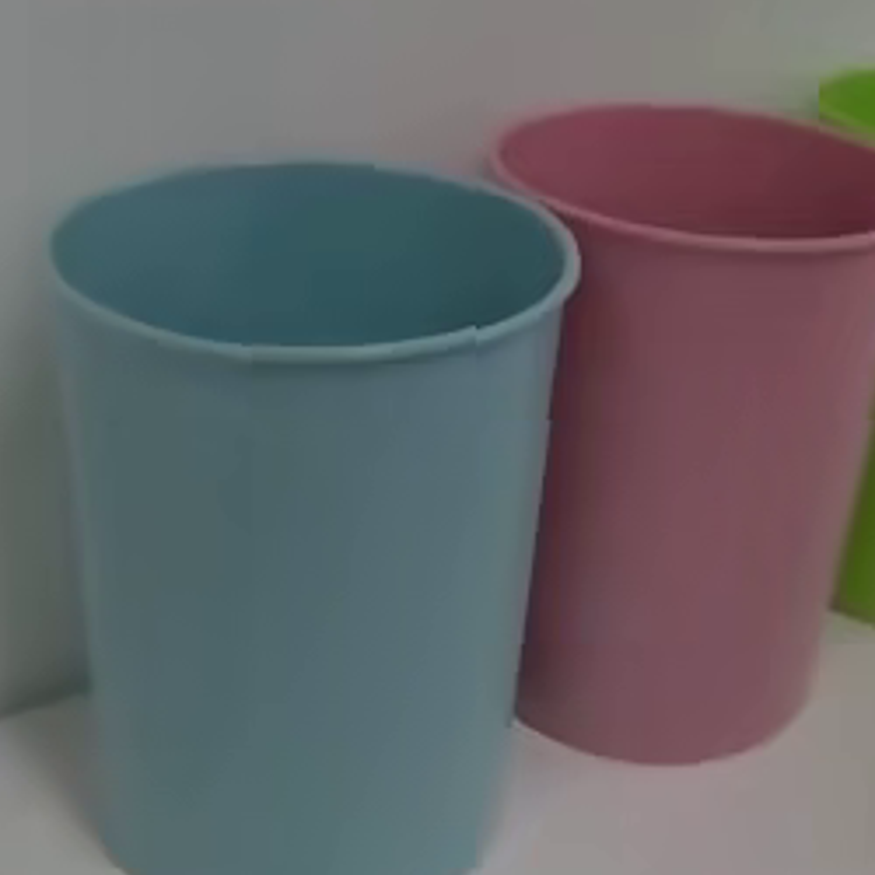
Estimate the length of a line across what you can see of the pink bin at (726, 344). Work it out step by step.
Actual size ≈ 26.1 cm
Opposite edges: (717, 110), (717, 754)
Apparent size = 754 - 110 = 644 px
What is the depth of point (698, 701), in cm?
52.6
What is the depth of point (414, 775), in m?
0.435
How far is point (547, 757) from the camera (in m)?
0.544
